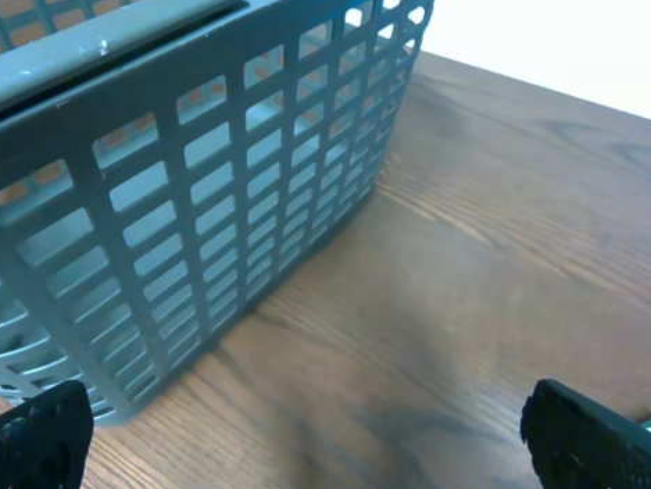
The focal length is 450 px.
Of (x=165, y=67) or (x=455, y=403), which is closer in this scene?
(x=165, y=67)

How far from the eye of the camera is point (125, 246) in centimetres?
19.0

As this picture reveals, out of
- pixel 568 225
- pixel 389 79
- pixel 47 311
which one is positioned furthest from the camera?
pixel 568 225

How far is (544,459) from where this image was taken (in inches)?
3.39

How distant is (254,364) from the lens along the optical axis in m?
0.348

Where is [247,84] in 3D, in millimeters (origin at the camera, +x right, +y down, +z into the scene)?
(-39, -81, 226)

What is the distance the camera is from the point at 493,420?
33.5cm

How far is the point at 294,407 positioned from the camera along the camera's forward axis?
1.079 feet

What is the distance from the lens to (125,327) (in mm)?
226

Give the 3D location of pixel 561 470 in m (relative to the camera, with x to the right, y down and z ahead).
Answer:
(0.042, 0.040, 0.081)

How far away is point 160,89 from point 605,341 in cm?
39.7

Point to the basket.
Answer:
(206, 204)

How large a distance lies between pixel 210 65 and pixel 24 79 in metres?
0.069

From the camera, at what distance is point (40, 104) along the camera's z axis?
110 mm

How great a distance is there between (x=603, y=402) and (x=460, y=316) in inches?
4.74

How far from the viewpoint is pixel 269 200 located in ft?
0.891

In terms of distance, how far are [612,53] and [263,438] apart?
627 millimetres

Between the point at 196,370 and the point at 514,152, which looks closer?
the point at 196,370
